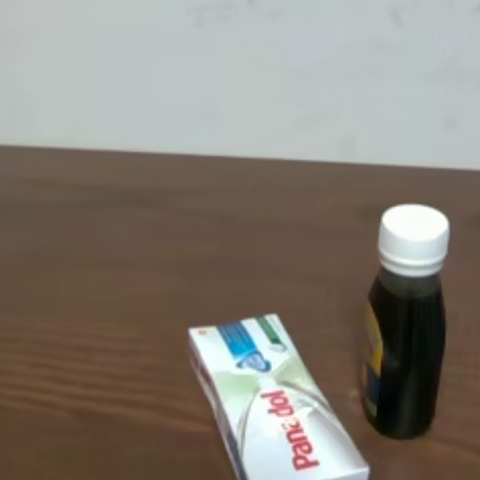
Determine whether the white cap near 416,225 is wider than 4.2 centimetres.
No

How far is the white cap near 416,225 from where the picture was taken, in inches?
11 inches

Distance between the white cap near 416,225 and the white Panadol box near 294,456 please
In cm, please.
11 centimetres

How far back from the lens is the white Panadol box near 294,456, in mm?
276 millimetres

